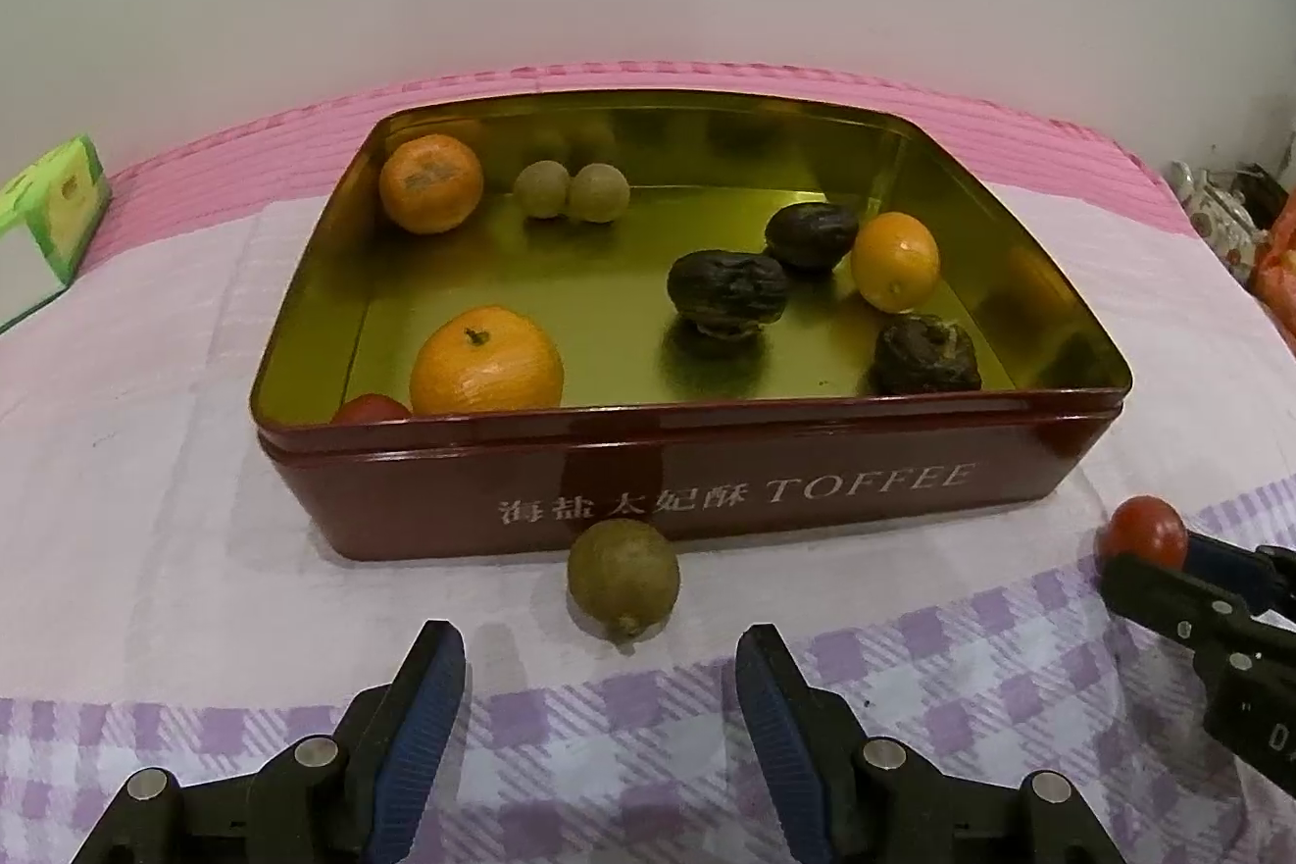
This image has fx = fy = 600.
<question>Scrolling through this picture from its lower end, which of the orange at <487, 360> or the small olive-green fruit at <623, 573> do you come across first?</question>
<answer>The small olive-green fruit.</answer>
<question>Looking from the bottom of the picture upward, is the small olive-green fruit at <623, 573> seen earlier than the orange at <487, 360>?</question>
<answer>Yes.</answer>
